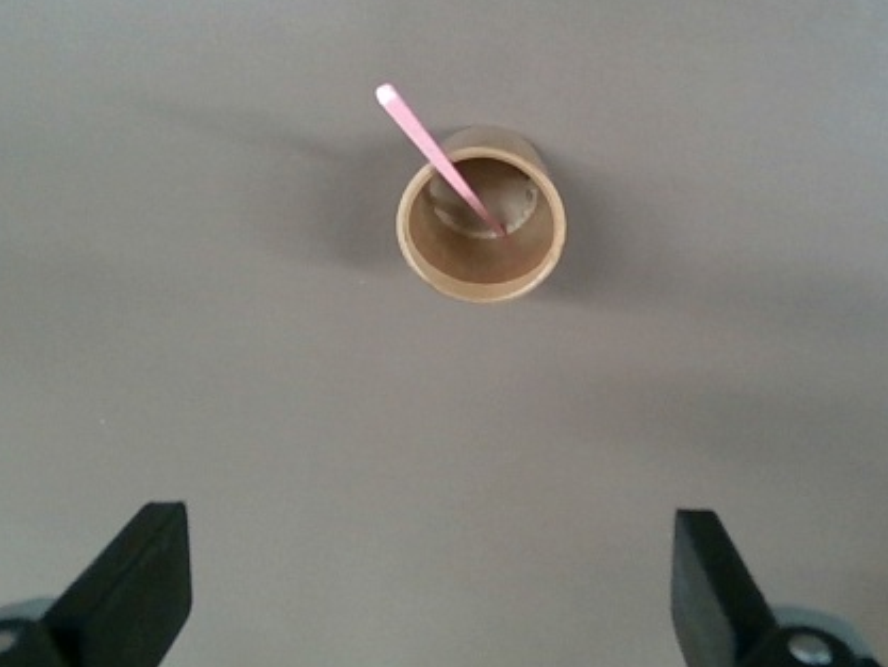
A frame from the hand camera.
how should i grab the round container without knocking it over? grip its sides gently, keep it level
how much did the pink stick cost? can't tell from the photo
Left or right: which way must the jaws travel to line up with the pink chopstick at column 435, row 156? Left
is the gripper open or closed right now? it's open
Along the approach vector, what's the offset from the TCP to the pink chopstick at column 435, row 156? 229 mm
